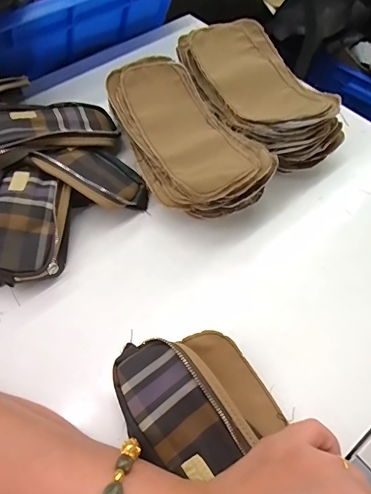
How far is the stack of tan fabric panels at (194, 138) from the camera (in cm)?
34.5
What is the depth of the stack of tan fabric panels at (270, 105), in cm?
38.3
